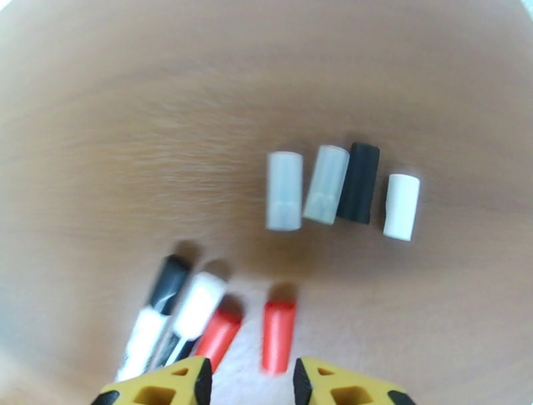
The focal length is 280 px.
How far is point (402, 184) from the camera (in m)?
0.125
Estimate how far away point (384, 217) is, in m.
0.139
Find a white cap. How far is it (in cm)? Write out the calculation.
Pixel: (332, 159)
Opposite edges: (311, 180), (342, 187)
Size in the image = √((342 − 311)² + (187 − 180)²) = 32 px
Actual size ≈ 1.5 cm
Distance from the camera = focal length × actual size / size in the image = 280 × 1.5 / 32 = 13.1 cm
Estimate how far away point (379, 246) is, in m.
0.140
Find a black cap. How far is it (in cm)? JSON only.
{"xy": [360, 180], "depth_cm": 12.7}
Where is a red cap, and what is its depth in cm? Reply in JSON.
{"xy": [280, 312], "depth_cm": 13.1}
